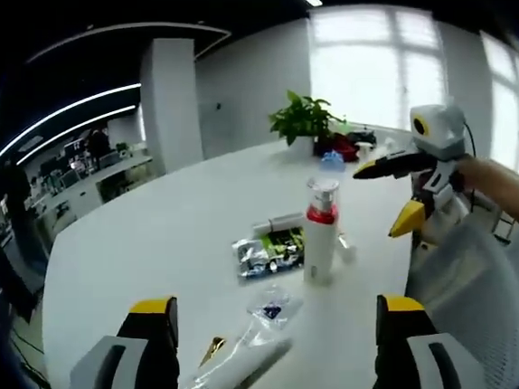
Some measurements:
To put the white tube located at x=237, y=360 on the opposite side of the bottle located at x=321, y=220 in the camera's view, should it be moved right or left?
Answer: right
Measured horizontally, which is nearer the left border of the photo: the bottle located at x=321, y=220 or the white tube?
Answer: the white tube
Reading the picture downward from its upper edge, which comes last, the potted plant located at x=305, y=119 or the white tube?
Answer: the white tube
